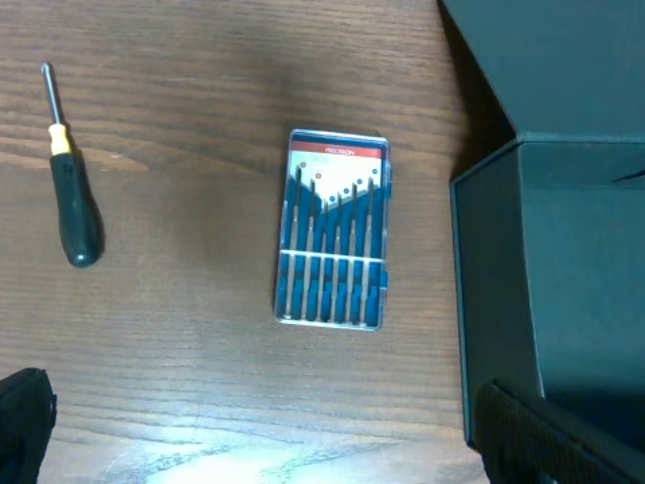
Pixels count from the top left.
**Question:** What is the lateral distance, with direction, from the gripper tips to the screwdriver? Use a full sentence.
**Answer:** The left/right displacement of the screwdriver relative to the tool tip is 12.2 cm to the left.

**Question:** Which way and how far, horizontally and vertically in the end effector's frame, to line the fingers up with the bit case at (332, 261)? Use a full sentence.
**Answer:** The alignment correction needed for the bit case at (332, 261) in the tool frame is 4.3 cm to the right and 6.7 cm down.

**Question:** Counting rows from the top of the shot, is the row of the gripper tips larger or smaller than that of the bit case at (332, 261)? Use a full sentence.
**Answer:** The row number is larger for the gripper tips.

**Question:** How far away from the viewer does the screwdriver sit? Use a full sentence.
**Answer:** Judging by eye, the screwdriver is 28.0 cm from the camera.

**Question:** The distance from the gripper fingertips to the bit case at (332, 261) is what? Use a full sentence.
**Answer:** From the fingertips, the distance to the bit case comes to 20.1 cm.

